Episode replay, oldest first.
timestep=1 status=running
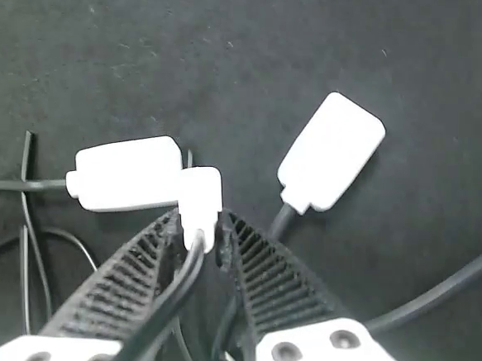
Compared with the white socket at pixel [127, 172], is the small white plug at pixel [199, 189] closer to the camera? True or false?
true

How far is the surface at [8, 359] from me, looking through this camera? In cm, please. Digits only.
7.0

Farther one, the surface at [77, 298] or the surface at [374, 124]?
surface at [374, 124]

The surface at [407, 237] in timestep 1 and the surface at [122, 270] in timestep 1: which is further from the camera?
surface at [407, 237] in timestep 1

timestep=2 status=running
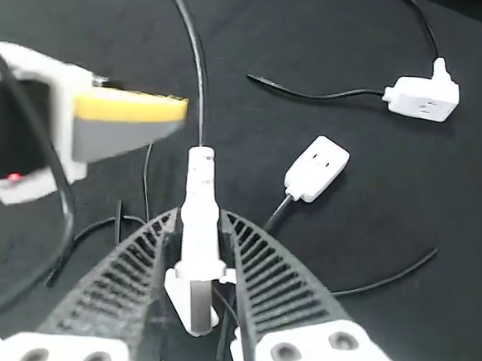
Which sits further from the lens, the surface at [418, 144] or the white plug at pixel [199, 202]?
surface at [418, 144]

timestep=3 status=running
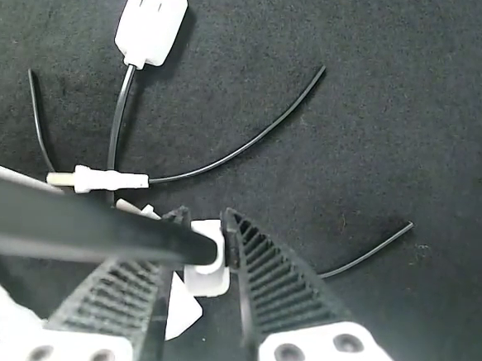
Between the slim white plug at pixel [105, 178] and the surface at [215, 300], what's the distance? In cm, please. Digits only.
9.0

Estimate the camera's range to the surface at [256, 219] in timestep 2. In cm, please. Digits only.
29.9

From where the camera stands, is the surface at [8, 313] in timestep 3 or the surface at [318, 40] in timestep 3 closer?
surface at [8, 313] in timestep 3

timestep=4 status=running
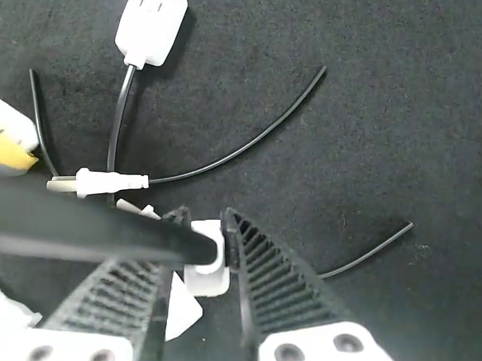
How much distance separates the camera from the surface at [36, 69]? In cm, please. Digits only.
23.5

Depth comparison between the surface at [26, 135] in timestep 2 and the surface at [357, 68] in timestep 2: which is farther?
surface at [357, 68] in timestep 2

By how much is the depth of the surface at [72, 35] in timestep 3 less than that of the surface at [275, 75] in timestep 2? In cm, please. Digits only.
12.7

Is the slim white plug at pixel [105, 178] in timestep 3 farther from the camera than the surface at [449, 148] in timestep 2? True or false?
false

